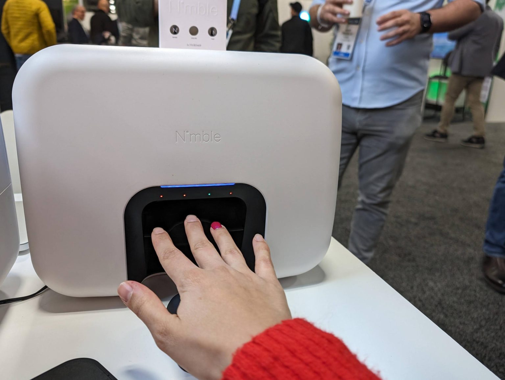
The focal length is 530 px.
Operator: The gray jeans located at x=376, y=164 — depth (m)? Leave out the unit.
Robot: 2.21
